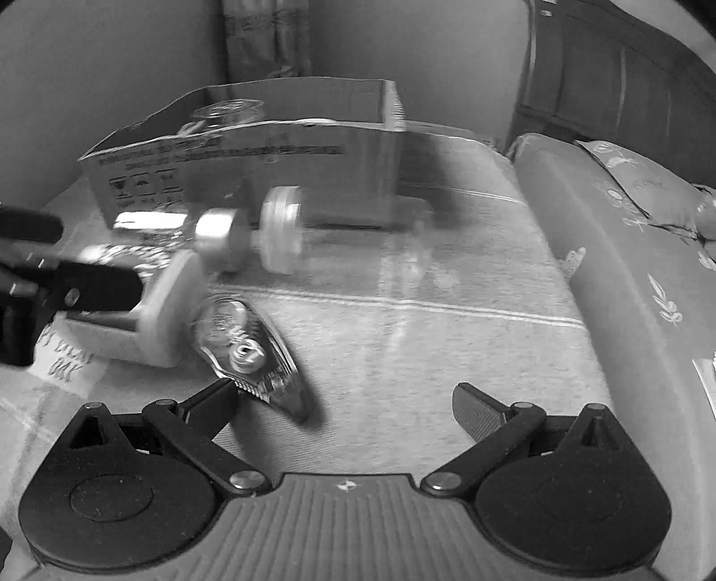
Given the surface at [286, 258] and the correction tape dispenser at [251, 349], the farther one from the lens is the surface at [286, 258].
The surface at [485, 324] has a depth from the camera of 18 cm.
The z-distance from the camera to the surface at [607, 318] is 43 cm.
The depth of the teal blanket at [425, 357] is 17 cm.
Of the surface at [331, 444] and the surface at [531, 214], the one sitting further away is the surface at [531, 214].
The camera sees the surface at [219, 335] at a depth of 16 cm.
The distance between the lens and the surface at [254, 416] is 14 cm.
